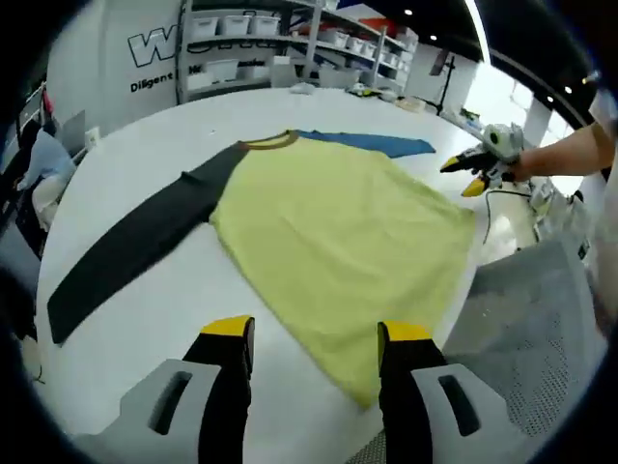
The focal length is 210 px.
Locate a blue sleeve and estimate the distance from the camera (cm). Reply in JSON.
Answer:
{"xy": [376, 144], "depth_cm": 46.3}

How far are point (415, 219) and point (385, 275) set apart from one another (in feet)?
0.398

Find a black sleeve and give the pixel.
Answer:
(135, 252)

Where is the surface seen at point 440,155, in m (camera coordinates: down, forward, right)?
(-0.242, 0.527, 0.405)

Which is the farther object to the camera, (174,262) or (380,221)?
(380,221)

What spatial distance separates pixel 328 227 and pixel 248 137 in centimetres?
30.2

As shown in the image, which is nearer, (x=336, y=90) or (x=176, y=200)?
(x=176, y=200)

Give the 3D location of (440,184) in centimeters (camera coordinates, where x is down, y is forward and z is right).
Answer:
(-10.4, 37.8, 27.9)

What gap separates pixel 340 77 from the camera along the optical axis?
1291 mm

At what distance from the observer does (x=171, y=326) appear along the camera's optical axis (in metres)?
0.135

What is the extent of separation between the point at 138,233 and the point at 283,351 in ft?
0.737

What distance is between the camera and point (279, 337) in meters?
0.150

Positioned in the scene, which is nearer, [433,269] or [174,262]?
[174,262]

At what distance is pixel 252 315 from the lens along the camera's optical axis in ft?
0.523

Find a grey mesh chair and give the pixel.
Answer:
(541,308)

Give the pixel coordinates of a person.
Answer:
[40, 159]

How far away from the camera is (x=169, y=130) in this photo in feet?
1.444

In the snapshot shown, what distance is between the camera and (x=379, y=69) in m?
3.342

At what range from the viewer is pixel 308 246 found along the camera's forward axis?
0.219m

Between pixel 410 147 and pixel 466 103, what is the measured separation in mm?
5825

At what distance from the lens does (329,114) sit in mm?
611

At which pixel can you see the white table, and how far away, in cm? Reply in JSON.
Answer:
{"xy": [146, 146], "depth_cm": 36.5}
